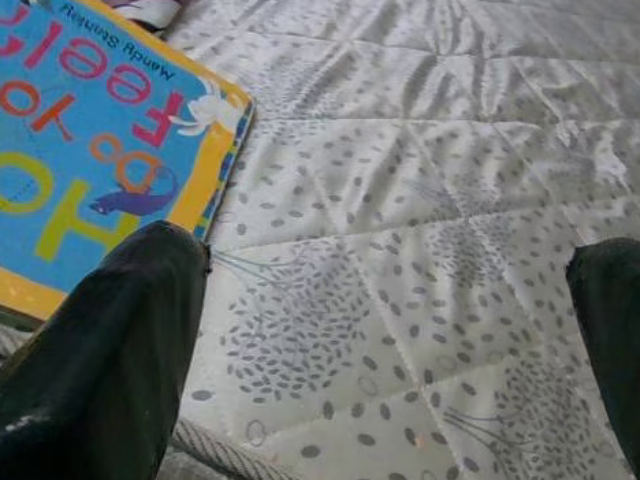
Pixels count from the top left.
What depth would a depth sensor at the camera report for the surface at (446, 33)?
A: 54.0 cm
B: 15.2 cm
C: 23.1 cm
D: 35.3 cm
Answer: A
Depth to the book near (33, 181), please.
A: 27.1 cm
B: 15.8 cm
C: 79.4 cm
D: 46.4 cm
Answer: A
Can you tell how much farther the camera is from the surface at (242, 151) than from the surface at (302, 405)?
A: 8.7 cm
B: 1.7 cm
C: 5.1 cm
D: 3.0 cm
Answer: A
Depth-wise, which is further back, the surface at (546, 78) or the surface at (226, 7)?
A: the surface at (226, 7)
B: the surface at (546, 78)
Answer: B
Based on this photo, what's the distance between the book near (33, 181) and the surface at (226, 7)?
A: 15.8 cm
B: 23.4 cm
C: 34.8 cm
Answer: B
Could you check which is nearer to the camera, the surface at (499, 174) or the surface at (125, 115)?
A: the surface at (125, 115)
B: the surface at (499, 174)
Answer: A
